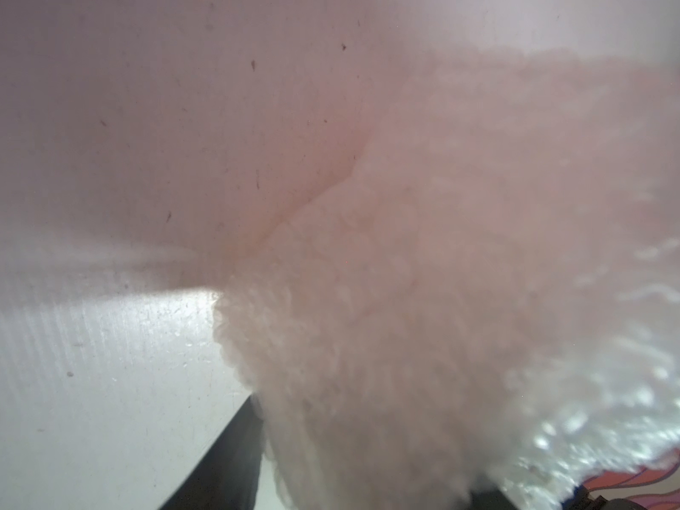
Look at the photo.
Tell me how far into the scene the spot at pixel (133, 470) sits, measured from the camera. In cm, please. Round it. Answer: 13 centimeters.
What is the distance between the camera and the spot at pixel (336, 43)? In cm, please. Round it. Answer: 10 centimeters.
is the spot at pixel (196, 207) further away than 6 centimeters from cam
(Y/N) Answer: Y.
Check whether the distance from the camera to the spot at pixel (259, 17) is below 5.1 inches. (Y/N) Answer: Y.
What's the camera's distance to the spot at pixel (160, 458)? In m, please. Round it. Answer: 0.13 meters.
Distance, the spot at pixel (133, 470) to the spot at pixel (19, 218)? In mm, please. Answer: 114 millimeters.
